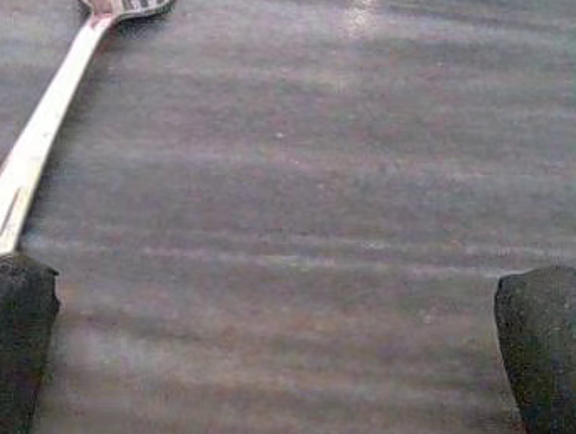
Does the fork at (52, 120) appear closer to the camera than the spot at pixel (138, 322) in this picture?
No.
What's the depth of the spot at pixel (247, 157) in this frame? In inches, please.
4.9
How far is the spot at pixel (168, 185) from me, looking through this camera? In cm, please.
11.8
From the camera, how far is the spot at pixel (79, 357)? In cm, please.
9.3
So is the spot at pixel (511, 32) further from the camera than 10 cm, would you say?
Yes.
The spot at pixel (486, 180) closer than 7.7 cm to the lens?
No.
